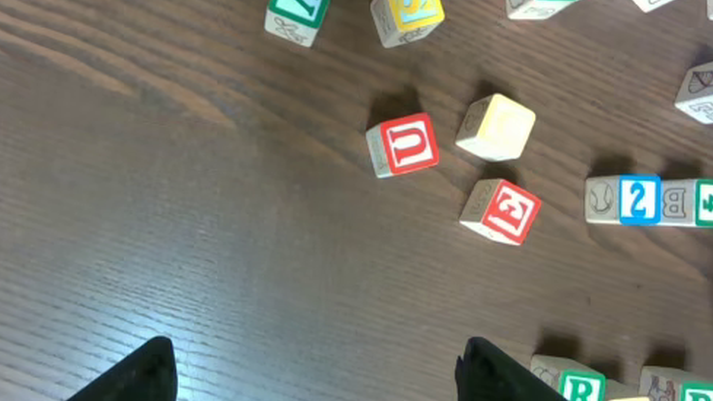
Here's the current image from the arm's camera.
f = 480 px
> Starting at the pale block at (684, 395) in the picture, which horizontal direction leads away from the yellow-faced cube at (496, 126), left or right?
Right
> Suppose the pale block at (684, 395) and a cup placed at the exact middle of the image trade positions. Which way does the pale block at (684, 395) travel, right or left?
Left
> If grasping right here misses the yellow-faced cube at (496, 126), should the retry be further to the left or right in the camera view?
Right
